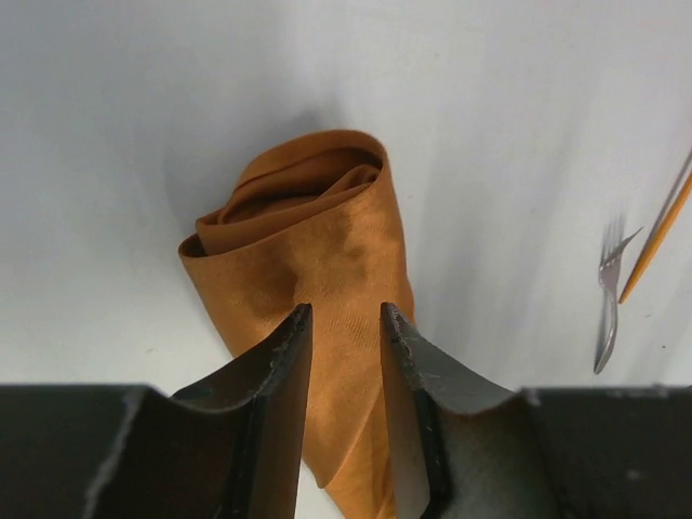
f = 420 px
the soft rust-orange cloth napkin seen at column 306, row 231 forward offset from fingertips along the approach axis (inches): 0.7
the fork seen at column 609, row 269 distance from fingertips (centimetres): 25.5
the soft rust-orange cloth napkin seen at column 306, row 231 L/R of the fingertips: left
